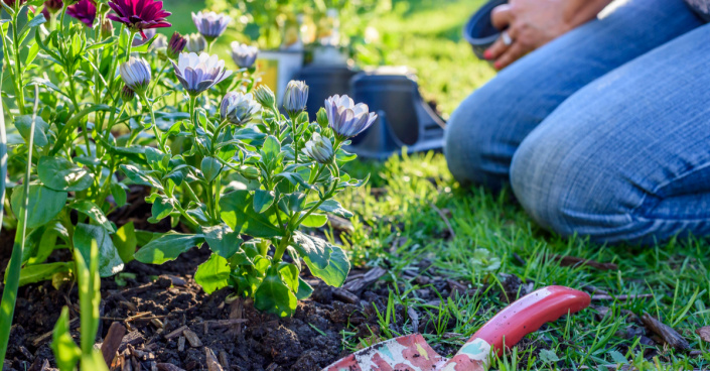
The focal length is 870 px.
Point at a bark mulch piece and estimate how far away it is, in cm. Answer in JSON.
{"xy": [665, 333], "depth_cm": 72.9}
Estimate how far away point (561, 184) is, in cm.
91.5
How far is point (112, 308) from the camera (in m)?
0.73
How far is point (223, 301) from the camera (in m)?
0.73
